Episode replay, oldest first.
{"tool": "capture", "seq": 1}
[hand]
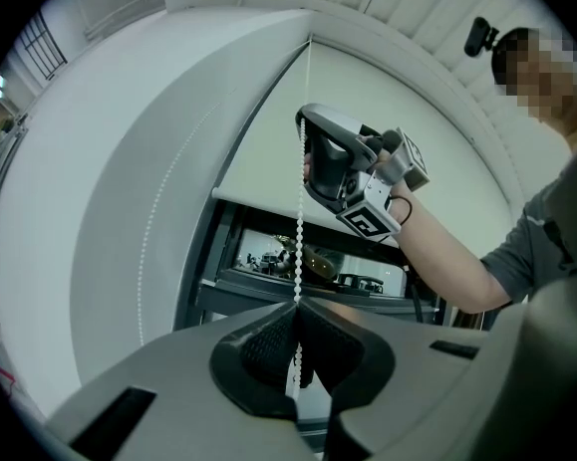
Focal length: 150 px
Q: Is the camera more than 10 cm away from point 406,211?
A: yep
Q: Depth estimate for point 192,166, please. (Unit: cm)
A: ~23.8 cm
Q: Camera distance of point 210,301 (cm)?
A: ~32.3 cm
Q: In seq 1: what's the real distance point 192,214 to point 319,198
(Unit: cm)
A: ~25.9 cm
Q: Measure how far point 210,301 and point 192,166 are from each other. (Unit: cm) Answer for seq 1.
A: ~30.3 cm
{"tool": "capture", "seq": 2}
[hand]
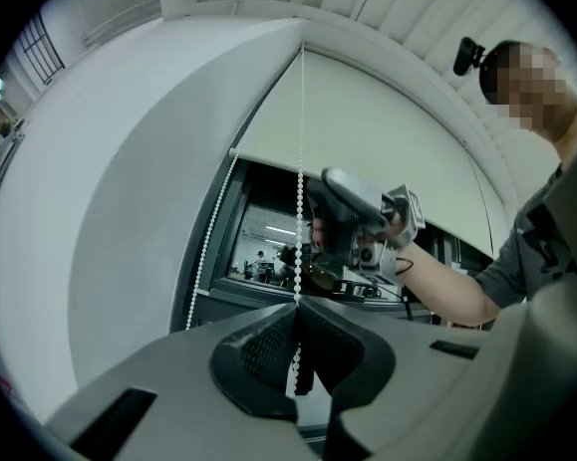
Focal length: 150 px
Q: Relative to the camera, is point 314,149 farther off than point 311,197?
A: yep
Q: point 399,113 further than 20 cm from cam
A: yep
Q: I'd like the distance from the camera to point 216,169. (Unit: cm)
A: ~34.6 cm
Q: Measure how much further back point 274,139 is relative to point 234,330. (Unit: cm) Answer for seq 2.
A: ~30.7 cm
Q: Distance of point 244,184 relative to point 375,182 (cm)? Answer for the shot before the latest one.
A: ~25.3 cm
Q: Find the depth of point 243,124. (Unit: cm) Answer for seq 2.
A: ~40.1 cm
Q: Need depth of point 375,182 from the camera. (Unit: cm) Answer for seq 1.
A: ~14.6 cm
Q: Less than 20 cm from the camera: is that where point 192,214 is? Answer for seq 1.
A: nope
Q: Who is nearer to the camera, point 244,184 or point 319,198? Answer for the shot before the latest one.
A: point 319,198
